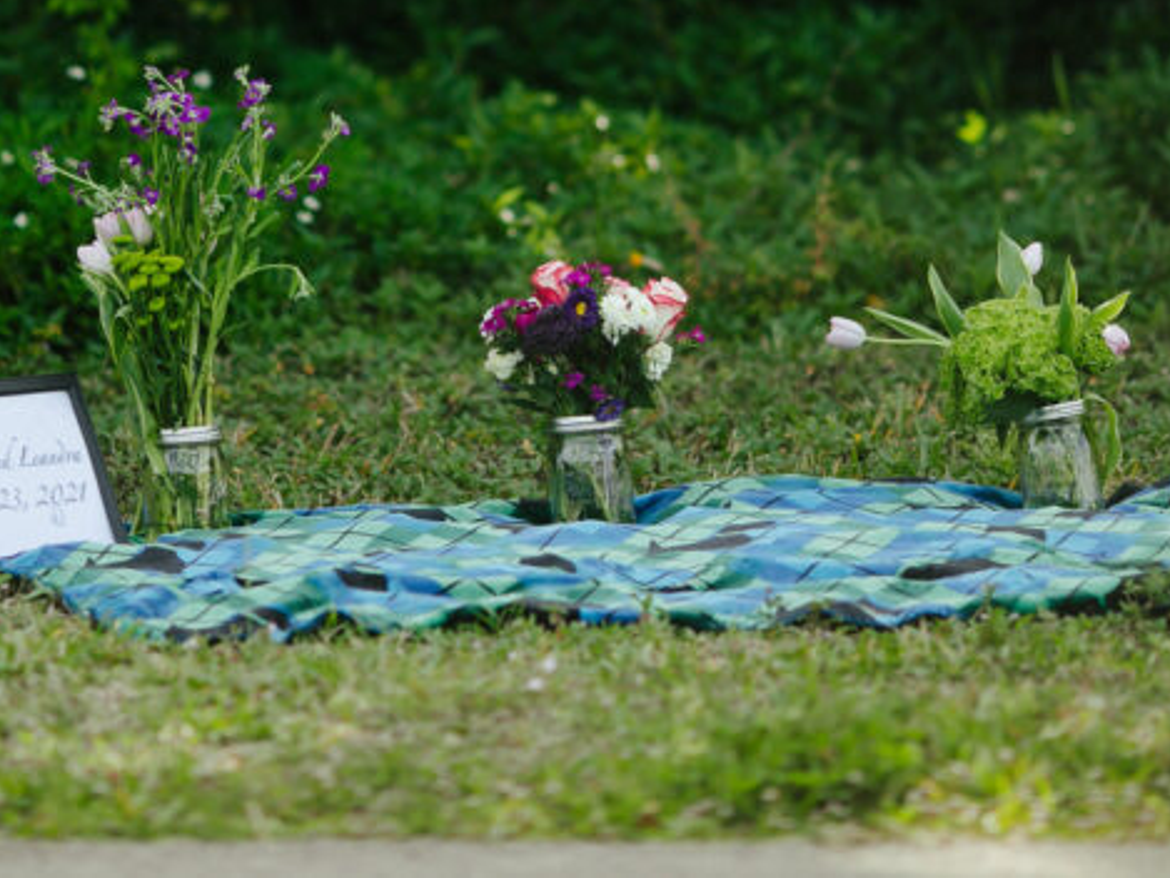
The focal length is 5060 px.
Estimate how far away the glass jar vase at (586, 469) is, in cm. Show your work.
Edges: (591, 416), (591, 519)
Real size ≈ 18.3 cm
Size in the image = 519 - 416 = 103 px
Distance from the camera = focal length * real size / size in the image = 5060 * 18.3 / 103 = 899.0 cm
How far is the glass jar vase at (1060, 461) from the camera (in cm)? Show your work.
Edges: (1063, 401), (1063, 507)
Real size ≈ 18.6 cm
Size in the image = 507 - 401 = 106 px
Distance from the camera = focal length * real size / size in the image = 5060 * 18.6 / 106 = 887.9 cm
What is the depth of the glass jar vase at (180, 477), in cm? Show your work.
Edges: (185, 427), (185, 529)
Real size ≈ 17.9 cm
Size in the image = 529 - 427 = 102 px
Distance from the camera = focal length * real size / size in the image = 5060 * 17.9 / 102 = 888.0 cm
